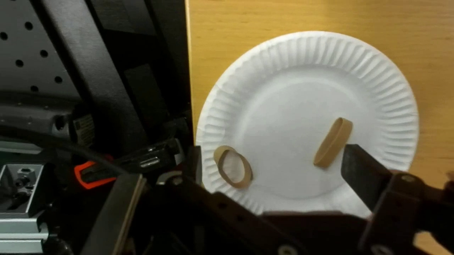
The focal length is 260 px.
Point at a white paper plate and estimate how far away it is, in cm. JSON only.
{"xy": [313, 77], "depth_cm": 26.1}
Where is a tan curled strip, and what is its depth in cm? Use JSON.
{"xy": [333, 143], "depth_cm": 27.3}
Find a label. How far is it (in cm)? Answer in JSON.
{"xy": [84, 125], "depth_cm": 23.2}
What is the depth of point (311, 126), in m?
0.276
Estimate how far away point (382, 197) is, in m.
0.097
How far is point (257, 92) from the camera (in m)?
0.261
